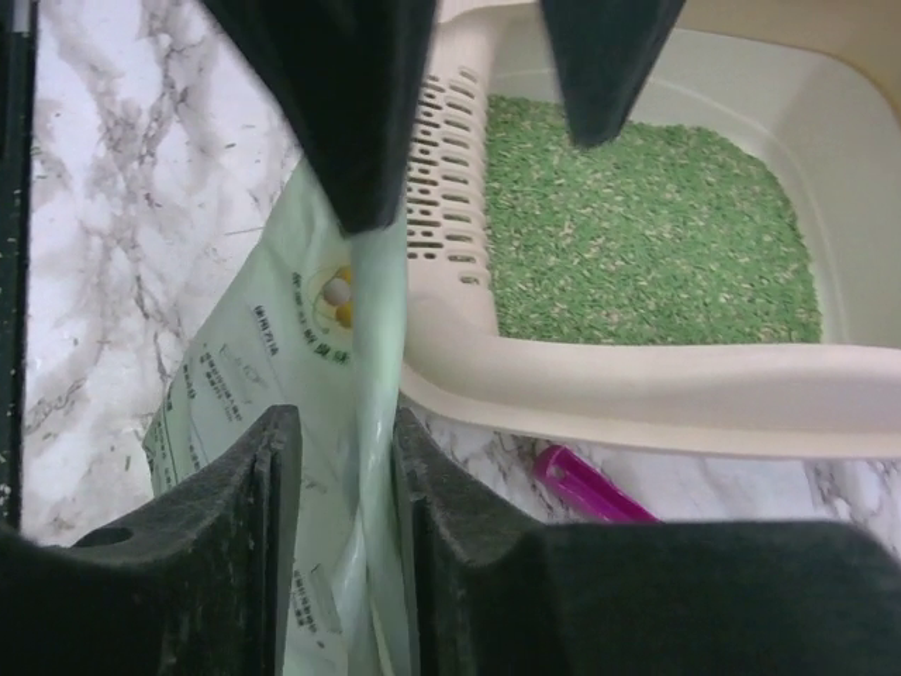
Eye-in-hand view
Query: Does the gripper's pointing line pass within 11 millimeters of the bag seen at 276,351? True or false?
Result: False.
Query: Relative to the litter box seen at 773,71, how far left/right, up/down and forward/back is the bag seen at 276,351, using the camera's directions?
Result: Left: 308 millimeters, then down: 189 millimeters, then back: 236 millimeters.
